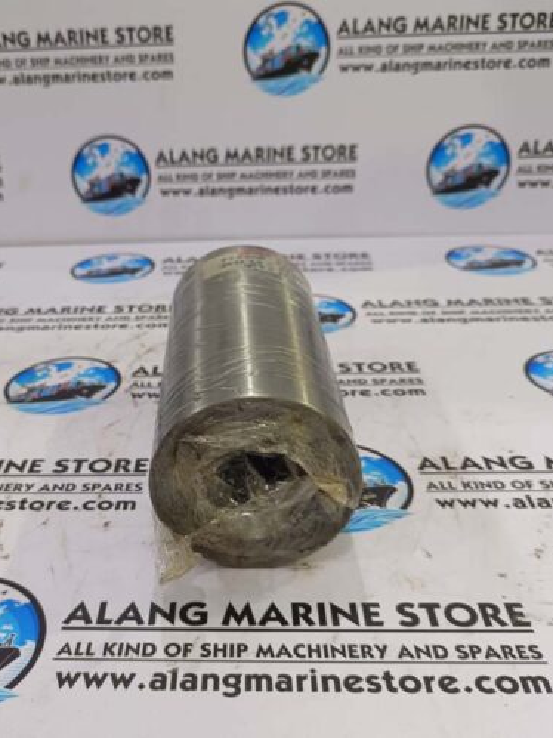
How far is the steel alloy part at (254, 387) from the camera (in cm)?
38.6
